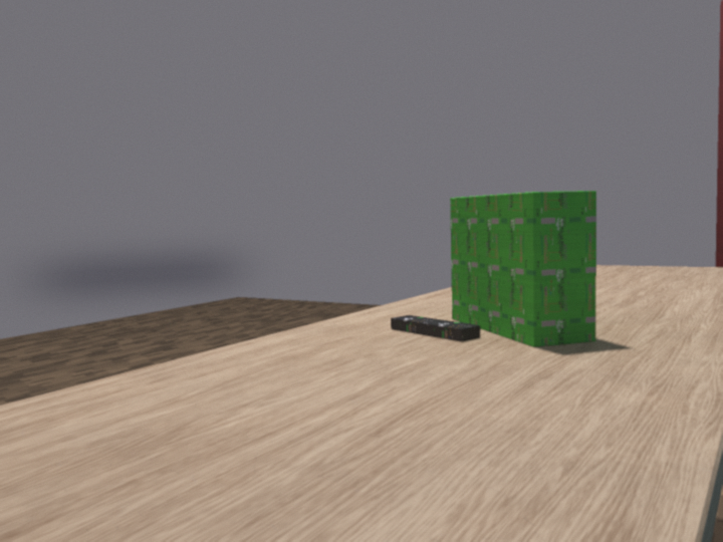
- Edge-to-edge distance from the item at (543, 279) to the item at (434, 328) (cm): 2.6
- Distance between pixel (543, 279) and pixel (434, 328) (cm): 14.5
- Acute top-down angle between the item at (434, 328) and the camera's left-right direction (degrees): 51
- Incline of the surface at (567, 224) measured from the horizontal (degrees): 90
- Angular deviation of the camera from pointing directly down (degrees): 85
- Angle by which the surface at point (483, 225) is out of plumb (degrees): 0
